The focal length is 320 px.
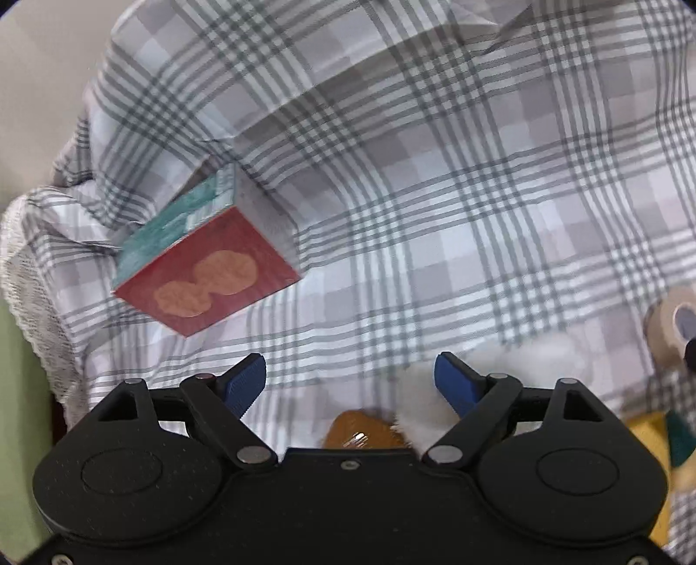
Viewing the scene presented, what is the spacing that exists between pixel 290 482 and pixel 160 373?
28.6 centimetres

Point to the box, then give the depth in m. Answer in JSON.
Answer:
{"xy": [205, 265], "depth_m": 0.223}

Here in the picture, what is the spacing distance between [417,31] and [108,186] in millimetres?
272

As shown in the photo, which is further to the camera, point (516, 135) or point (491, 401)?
point (516, 135)

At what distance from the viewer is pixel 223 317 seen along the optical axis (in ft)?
0.897

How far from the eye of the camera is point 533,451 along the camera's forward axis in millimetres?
55

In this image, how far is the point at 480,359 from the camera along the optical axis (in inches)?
7.43

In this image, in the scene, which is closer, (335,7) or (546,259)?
(335,7)

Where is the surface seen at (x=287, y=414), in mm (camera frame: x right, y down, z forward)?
(-46, 94, 217)

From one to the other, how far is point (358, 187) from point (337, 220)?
0.035 metres

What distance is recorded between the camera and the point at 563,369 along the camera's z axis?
16.3cm

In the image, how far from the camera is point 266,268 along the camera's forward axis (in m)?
0.246

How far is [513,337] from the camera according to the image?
186 mm

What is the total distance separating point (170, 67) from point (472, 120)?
214 millimetres

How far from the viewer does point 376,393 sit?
0.203 metres

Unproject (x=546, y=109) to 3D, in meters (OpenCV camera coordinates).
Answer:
(0.137, -0.121, 0.174)

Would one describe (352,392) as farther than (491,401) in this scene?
Yes

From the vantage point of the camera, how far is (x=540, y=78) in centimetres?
15.7
